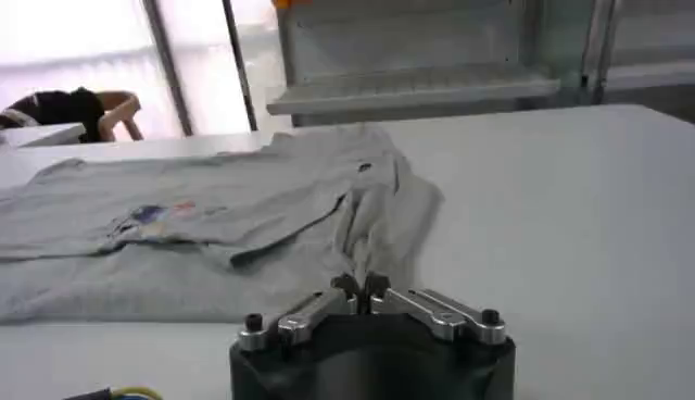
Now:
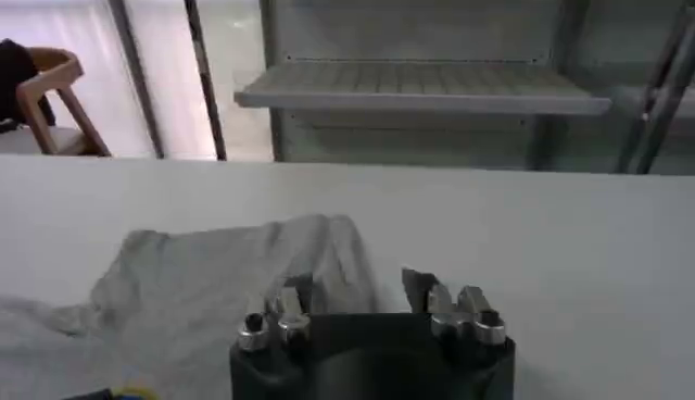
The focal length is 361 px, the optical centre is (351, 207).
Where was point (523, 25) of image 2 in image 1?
[494, 32]
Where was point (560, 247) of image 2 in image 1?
[468, 140]
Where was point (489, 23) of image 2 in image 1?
[465, 34]
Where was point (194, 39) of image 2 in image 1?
[239, 69]
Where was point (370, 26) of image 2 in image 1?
[369, 46]
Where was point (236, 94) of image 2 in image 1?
[267, 106]
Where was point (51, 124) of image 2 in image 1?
hidden
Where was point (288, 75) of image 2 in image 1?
[306, 90]
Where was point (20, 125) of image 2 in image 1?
hidden
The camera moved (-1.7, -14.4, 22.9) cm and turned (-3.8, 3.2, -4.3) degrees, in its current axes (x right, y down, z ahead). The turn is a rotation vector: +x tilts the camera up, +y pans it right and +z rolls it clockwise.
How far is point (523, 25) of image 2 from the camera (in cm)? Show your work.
In image 1: (494, 32)
Lens distortion: small
With the camera's turn undone = (494, 32) rotated by (3.8, -3.2, 4.3) degrees = (489, 16)
Disparity in x = 489 - 523 = -34 px
Pixels from centre = 489 - 351 = 138 px
Depth = (focal length * move right - pixels from centre * move ahead) / disparity = (361 * (-1.7) - 138 * 22.9) / (-34) = (-613.7 - 3160.2) / (-34) = -3773.9 / (-34) = 111.0 cm
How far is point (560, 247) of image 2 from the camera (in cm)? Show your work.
In image 1: (468, 140)
Lens distortion: small
With the camera's turn undone = (468, 140) rotated by (3.8, -3.2, 4.3) degrees = (453, 125)
Disparity in y = 125 - 247 = -122 px
Pixels from centre = 125 - 207 = -82 px
Depth = (focal length * move down - pixels from centre * move ahead) / disparity = (361 * (-14.4) - (-82) * 22.9) / (-122) = (-5198.4 - (-1877.8)) / (-122) = -3320.6 / (-122) = 27.2 cm
